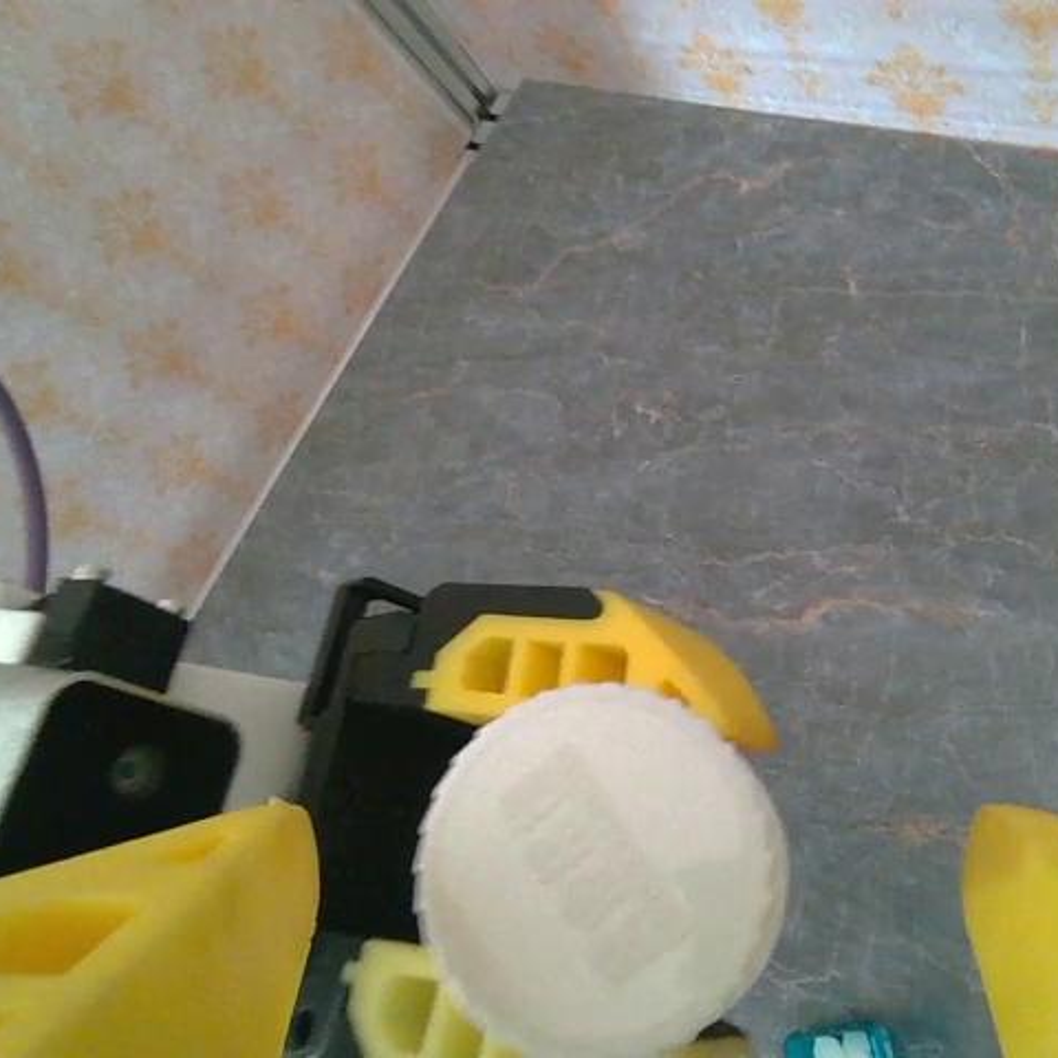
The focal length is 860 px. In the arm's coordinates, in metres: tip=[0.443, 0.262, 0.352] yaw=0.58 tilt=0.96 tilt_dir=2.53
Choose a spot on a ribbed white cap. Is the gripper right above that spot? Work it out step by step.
Ribbed white cap: pixel (600, 869)
Where the gripper would land: (641, 845)
Error right in the image ≈ -0.005 m
Error up in the image ≈ -0.002 m
Image right, in the arm's axes = (cos(yaw), sin(yaw)) = (cos(0.58), sin(0.58)) = (0.836, 0.548)
Image up, in the arm's axes = (-sin(yaw), cos(yaw)) = (-0.548, 0.836)
Move = error right × image right + error up × image up = -0.005 × (0.836, 0.548) + (-0.002) × (-0.548, 0.836) = (-0.003, -0.004) m
Goal = tip + move = (0.443, 0.262) + (-0.003, -0.004) = (0.440, 0.258) m
Length of the move = √((-0.003)² + (-0.004)²) = 0.005 m
Lined up (within 0.02 m)? 0.005 < 0.02, so yes
